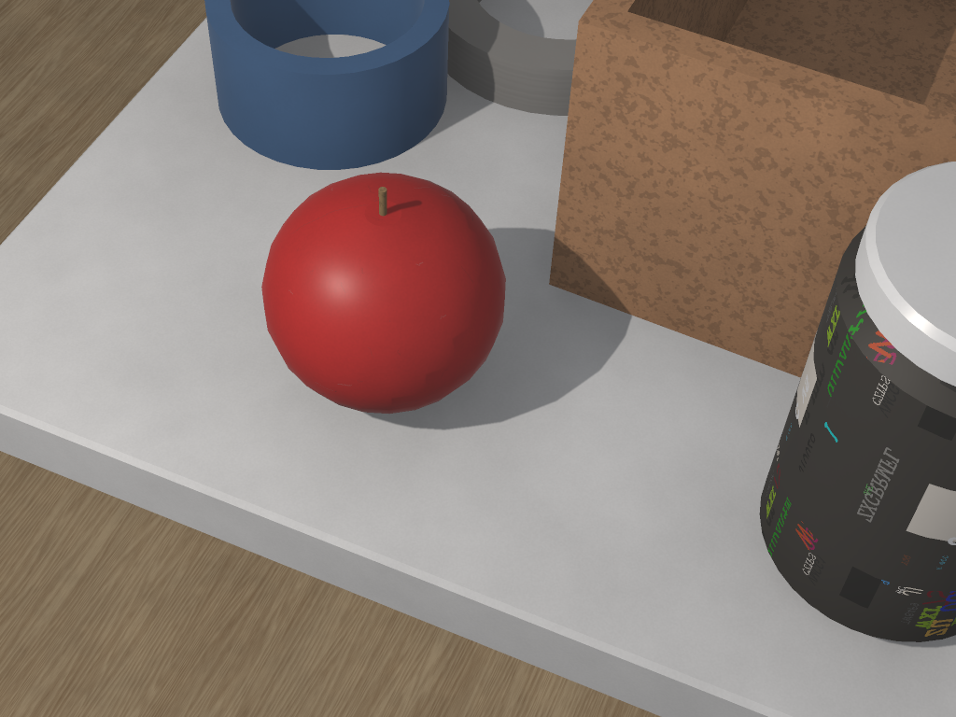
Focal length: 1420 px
Operator: Any idea how far the spot at (410, 324) is from the spot at (702, 23)?
A) 20.5 cm
B) 51.0 cm
C) 32.4 cm
Robot: A)
Operator: How far is it from the spot at (337, 653) over to the spot at (316, 224)?
A) 101.6 cm
B) 208.1 cm
C) 426.4 cm
D) 873.7 cm
Robot: A)
Operator: Which one is closer to the lens, the spot at (410, 324) or the spot at (416, 17), in this image?
A) the spot at (416, 17)
B) the spot at (410, 324)
Robot: B)
Operator: Compared to the spot at (922, 509), how much farther from the lens is the spot at (337, 653)?
A) 203.9 cm
B) 102.1 cm
Robot: B)
